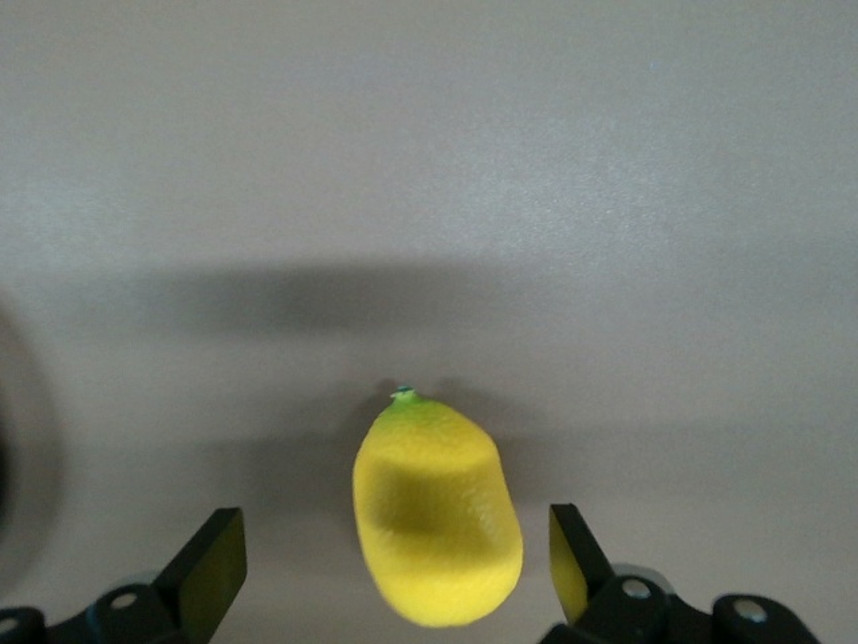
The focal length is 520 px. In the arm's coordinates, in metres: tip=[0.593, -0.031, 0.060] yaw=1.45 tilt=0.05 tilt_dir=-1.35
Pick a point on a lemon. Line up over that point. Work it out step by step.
Lemon: at (439, 533)
Where the gripper would land: (401, 498)
Offset right in the picture ≈ 0.013 m
Offset up in the picture ≈ -0.009 m
Picture right, in the arm's axes = (cos(yaw), sin(yaw)) = (cos(1.45), sin(1.45)) = (0.121, 0.993)
Picture up, in the arm's axes = (-sin(yaw), cos(yaw)) = (-0.993, 0.121)
Move = offset right × picture right + offset up × picture up = 0.013 × (0.121, 0.993) + (-0.009) × (-0.993, 0.121) = (0.011, 0.012) m
Goal = tip + move = (0.593, -0.031) + (0.011, 0.012) = (0.604, -0.019) m
Distance to move = √(0.011² + 0.012²) = 0.016 m
Already lined up (within 0.02 m)? 0.016 < 0.02, so yes
